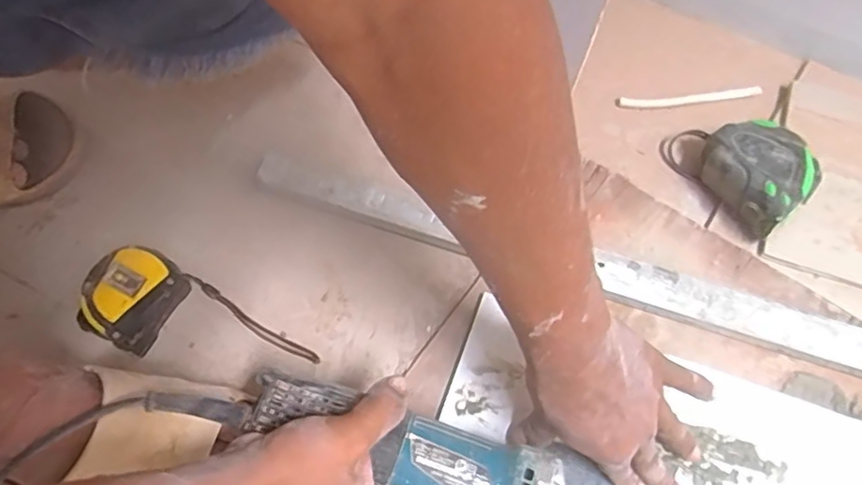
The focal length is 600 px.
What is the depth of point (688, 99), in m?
0.57
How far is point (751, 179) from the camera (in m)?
0.49
